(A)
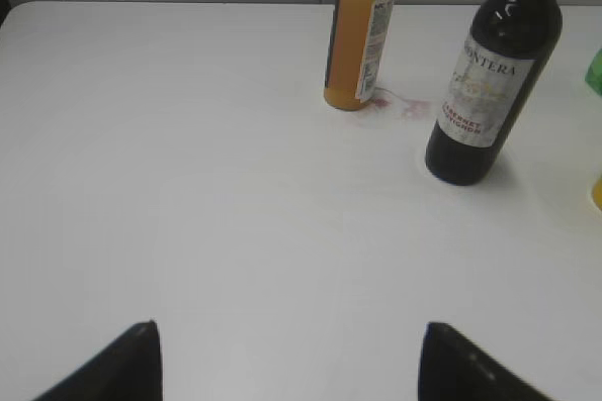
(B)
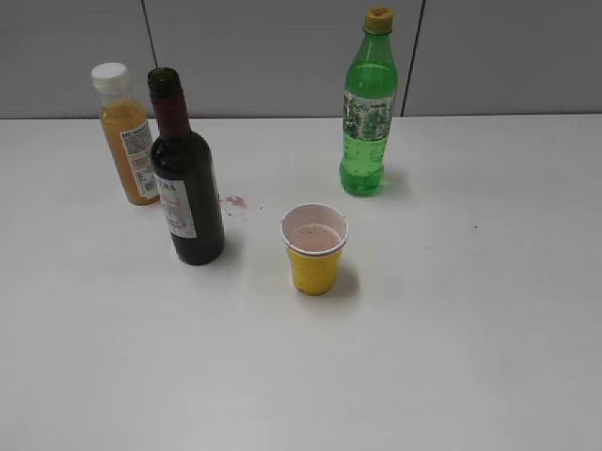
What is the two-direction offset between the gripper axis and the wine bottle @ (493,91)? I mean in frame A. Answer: 15.5 cm to the right and 3.7 cm up
